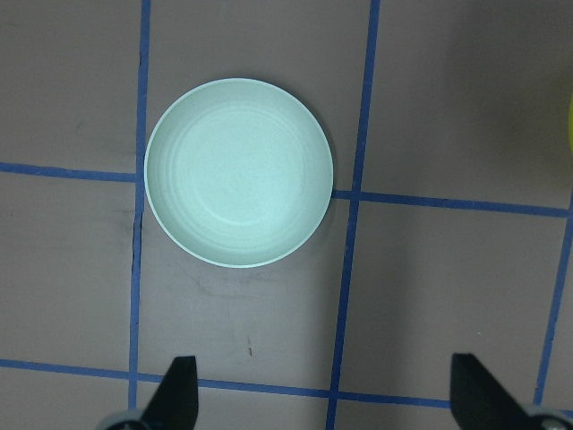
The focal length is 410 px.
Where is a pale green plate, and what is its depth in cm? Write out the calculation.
Position in the image: (239, 159)
Endpoints: (144, 172), (332, 172)
Size in pixels = 332 - 144 = 188 px
True size ≈ 20.1 cm
Distance from the camera = focal length × true size / size in pixels = 410 × 20.1 / 188 = 43.8 cm
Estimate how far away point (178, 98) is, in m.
0.428
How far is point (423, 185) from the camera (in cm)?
46.1
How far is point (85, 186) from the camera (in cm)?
47.0
